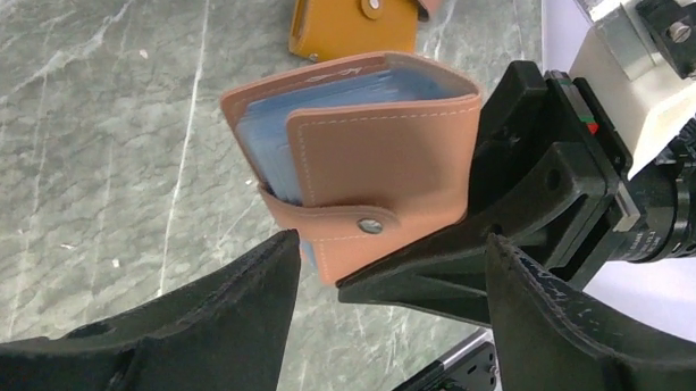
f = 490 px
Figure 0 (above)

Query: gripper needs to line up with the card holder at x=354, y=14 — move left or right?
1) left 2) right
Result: 1) left
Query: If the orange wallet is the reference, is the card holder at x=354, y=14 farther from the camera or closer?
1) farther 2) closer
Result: 1) farther
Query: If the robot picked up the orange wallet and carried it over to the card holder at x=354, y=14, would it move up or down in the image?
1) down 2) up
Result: 2) up
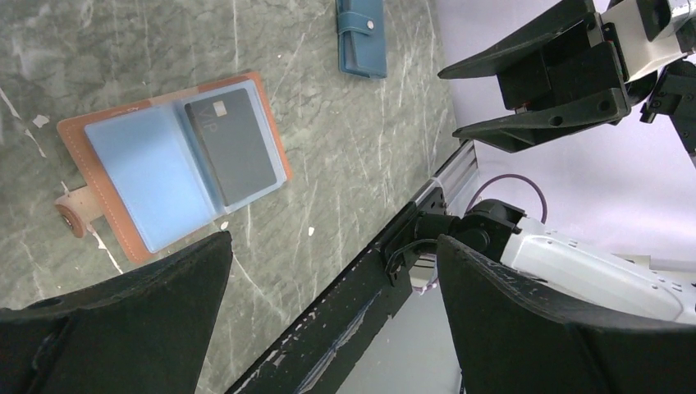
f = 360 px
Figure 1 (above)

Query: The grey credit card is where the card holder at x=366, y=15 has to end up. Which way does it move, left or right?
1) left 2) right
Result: 1) left
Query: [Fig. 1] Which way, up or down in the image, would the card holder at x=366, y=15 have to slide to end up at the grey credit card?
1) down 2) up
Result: 1) down
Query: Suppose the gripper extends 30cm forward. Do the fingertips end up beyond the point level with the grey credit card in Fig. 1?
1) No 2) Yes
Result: 2) Yes
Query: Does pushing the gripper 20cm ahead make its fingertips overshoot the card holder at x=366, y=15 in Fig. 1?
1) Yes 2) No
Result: 2) No
